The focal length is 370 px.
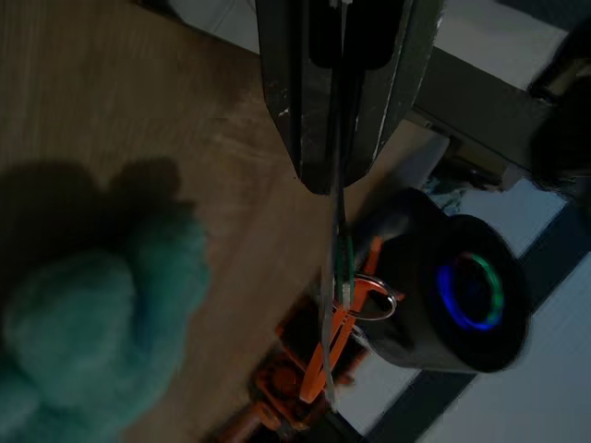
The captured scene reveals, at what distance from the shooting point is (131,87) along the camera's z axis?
0.334 ft

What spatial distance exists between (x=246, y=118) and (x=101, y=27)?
6.7 centimetres

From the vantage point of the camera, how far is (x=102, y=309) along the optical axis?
9.8 centimetres

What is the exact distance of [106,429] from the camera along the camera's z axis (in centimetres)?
12.7

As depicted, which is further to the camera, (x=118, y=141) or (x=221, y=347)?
(x=221, y=347)

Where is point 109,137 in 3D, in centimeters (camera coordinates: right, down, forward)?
(-5.4, -2.6, 10.7)

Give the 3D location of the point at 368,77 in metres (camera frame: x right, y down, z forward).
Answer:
(0.013, -0.027, 0.066)

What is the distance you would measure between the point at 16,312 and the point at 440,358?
0.321 m

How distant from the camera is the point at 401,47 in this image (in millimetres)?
62

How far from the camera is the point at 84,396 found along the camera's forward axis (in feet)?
0.348

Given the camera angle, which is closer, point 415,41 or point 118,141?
point 415,41

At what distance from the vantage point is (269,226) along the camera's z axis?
229 mm

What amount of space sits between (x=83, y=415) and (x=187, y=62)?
4.49 inches

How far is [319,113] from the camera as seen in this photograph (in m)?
0.073

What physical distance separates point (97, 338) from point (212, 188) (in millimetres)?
81

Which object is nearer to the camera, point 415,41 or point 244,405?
point 415,41

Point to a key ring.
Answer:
(372, 301)

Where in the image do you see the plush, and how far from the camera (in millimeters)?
(93, 322), 96 millimeters

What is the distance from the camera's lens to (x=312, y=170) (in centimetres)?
9.1
